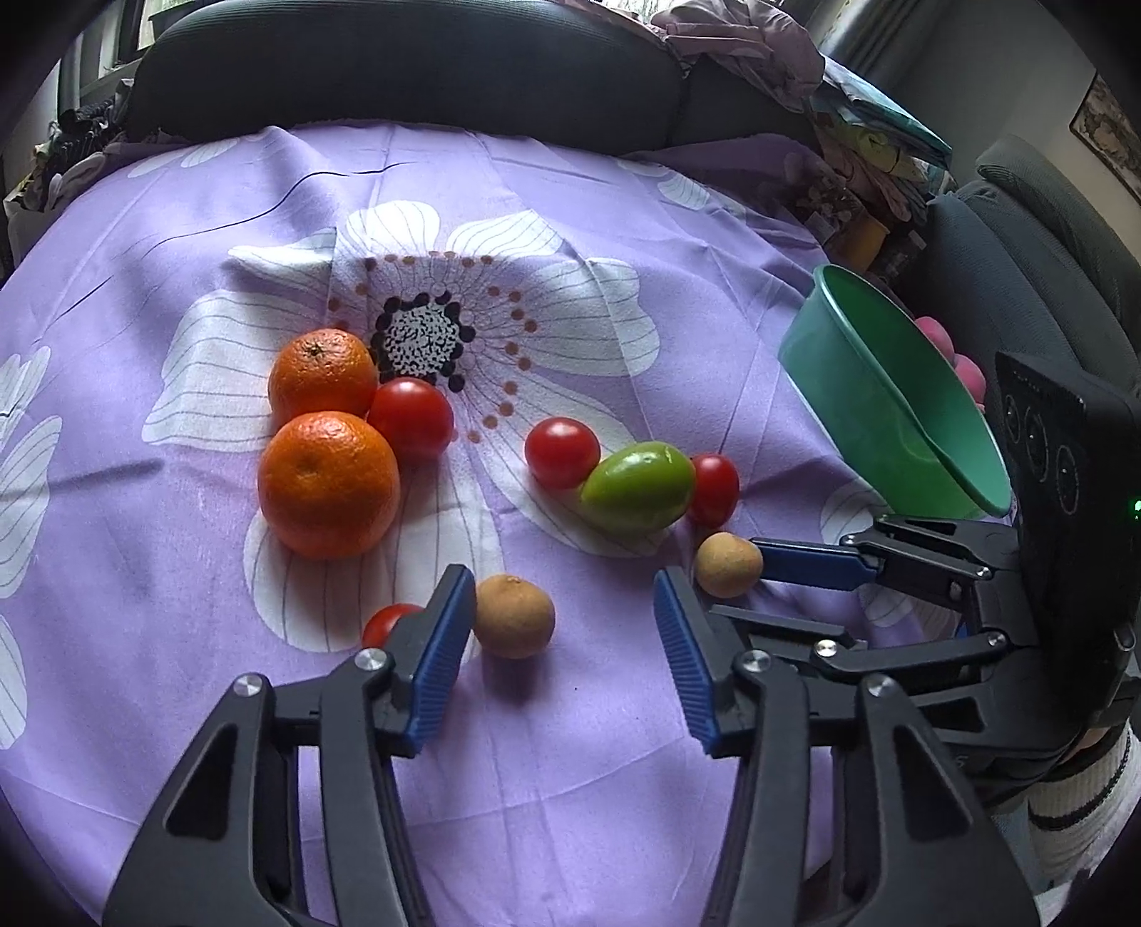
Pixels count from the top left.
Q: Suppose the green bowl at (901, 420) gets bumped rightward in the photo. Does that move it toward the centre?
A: no
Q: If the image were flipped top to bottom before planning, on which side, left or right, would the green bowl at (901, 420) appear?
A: right
